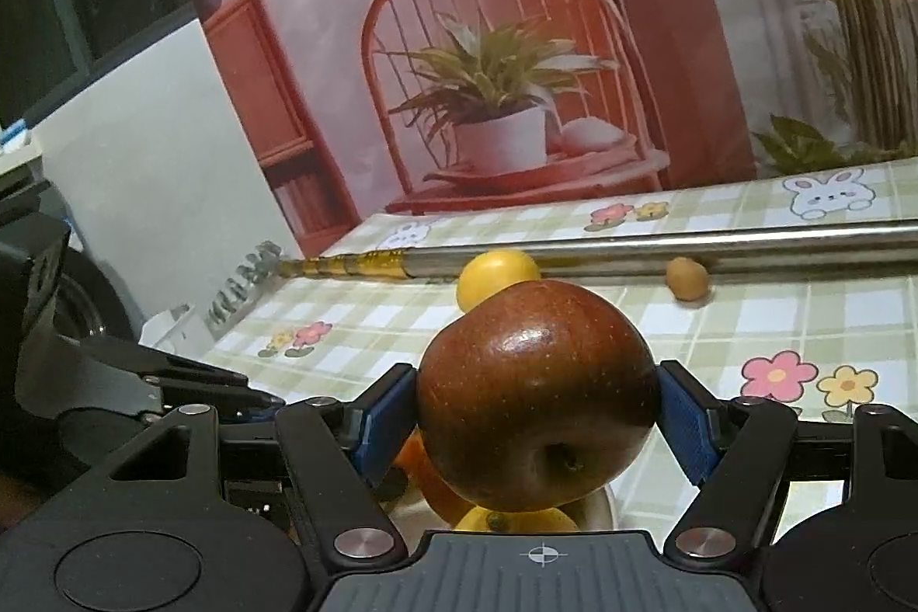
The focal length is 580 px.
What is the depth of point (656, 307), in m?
0.377
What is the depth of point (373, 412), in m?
0.107
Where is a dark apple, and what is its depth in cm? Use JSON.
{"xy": [537, 396], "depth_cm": 11.3}
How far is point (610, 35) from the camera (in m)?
0.682
